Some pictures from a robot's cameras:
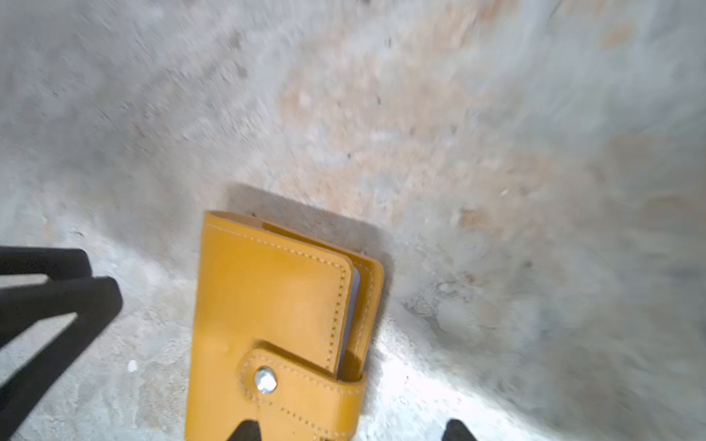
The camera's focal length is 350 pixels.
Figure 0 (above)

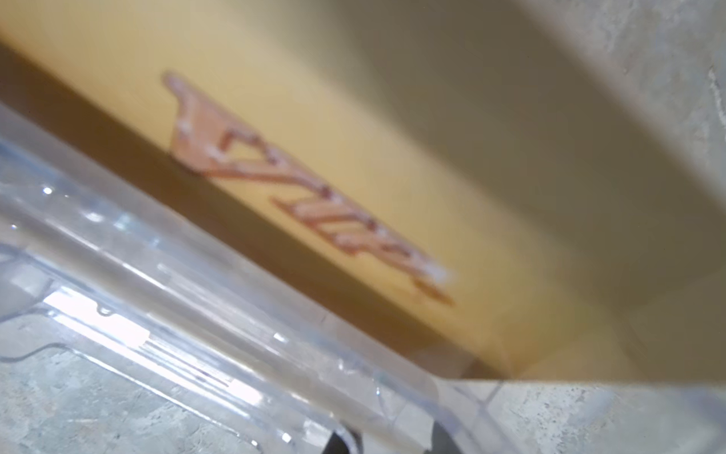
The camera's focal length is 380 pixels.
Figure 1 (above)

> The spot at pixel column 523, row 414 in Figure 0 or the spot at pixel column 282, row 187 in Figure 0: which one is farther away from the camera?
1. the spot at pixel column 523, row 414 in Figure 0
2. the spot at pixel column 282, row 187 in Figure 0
2
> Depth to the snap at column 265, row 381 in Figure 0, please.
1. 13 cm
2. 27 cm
1
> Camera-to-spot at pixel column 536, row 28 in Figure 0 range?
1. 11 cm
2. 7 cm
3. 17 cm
1
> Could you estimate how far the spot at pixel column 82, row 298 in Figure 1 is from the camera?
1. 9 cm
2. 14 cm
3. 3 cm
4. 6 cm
2
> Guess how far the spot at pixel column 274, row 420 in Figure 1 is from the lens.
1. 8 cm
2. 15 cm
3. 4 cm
2
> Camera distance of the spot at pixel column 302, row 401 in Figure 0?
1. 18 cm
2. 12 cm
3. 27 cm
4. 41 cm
2
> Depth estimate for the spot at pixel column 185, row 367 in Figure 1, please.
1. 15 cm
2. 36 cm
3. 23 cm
1
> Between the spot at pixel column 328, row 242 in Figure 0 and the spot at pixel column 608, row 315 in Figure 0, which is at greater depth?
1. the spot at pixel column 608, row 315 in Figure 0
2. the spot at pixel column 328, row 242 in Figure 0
2
